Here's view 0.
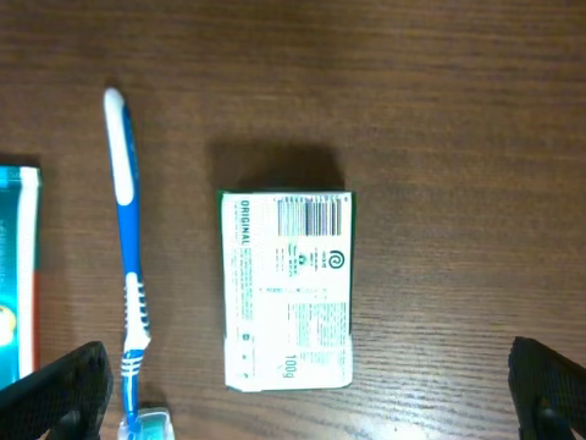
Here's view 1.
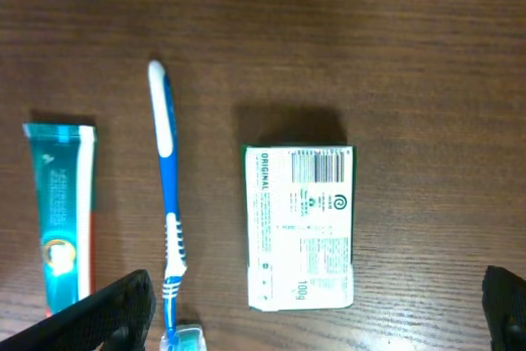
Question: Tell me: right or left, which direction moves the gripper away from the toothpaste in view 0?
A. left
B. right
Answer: B

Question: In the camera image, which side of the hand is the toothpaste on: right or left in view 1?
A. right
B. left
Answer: B

